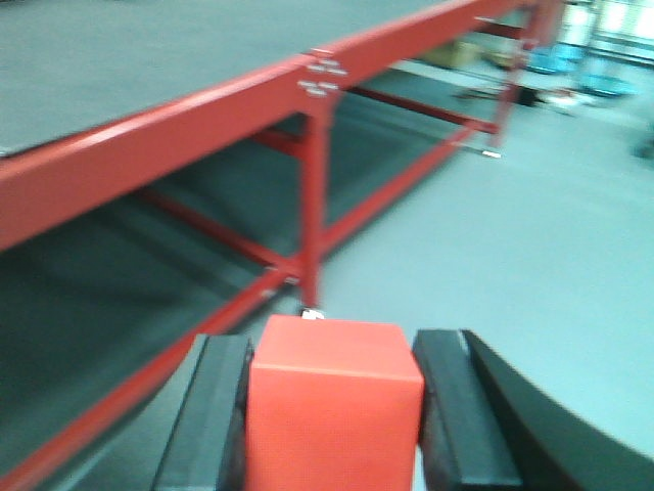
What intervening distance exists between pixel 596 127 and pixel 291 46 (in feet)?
6.702

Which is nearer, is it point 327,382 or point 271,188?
point 327,382

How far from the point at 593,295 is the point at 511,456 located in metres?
1.689

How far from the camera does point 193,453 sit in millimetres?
86

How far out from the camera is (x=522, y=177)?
6.993 feet

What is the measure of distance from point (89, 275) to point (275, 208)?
716mm

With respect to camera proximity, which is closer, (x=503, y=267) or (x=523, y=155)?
(x=503, y=267)

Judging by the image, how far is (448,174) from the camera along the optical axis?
84.67 inches

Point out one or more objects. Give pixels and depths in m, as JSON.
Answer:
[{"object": "red leg", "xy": [312, 205], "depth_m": 1.217}, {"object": "pale grey floor", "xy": [532, 224], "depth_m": 1.864}]

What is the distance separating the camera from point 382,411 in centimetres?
10.5

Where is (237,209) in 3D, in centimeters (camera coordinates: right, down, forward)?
(-36.5, -6.8, 201.1)

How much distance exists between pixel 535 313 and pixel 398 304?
406mm

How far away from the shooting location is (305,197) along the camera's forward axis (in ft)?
3.967

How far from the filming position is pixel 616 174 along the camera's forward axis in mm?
2165

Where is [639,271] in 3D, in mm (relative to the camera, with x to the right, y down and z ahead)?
(1012, 150, 1659)

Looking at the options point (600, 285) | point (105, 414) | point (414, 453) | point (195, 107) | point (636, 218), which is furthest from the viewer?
point (636, 218)

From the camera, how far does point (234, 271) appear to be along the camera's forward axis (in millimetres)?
1690

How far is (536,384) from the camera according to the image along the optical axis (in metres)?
1.300
